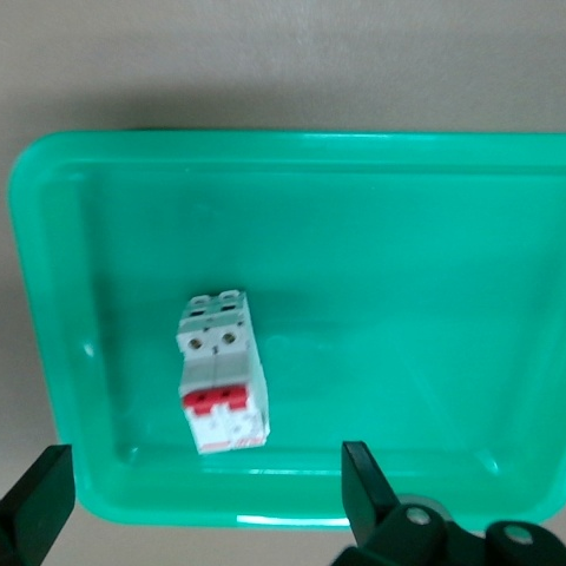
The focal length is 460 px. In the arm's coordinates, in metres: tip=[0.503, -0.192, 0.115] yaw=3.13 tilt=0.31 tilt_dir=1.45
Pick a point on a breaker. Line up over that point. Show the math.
Breaker: at (222, 374)
Spot straight below the gripper: (219, 340)
Error right in the picture ≈ 0.002 m
Error up in the picture ≈ -0.010 m
Picture right, in the arm's axes = (cos(yaw), sin(yaw)) = (cos(3.13), sin(3.13)) = (-1.000, 0.012)
Picture up, in the arm's axes = (-sin(yaw), cos(yaw)) = (-0.012, -1.000)
Move = error right · picture right + error up · picture up = 0.002 · (-1.000, 0.012) + (-0.010) · (-0.012, -1.000) = (-0.002, 0.010) m
Target = tip + move = (0.503, -0.192) + (-0.002, 0.010) = (0.501, -0.182) m
Length of the move = √((-0.002)² + 0.010²) = 0.010 m
Lined up before moving (within 0.02 m)? 0.010 < 0.02, so yes
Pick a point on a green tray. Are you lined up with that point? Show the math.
Green tray: at (447, 295)
Spot straight below the gripper: (219, 340)
Error right in the picture ≈ 0.131 m
Error up in the picture ≈ 0.006 m
Picture right, in the arm's axes = (cos(yaw), sin(yaw)) = (cos(3.13), sin(3.13)) = (-1.000, 0.012)
Picture up, in the arm's axes = (-sin(yaw), cos(yaw)) = (-0.012, -1.000)
Move = error right · picture right + error up · picture up = 0.131 · (-1.000, 0.012) + 0.006 · (-0.012, -1.000) = (-0.131, -0.004) m
Target = tip + move = (0.503, -0.192) + (-0.131, -0.004) = (0.372, -0.196) m
Length of the move = √((-0.131)² + (-0.004)²) = 0.131 m
Lined up (within 0.02 m)? 0.131 ≥ 0.02, so no
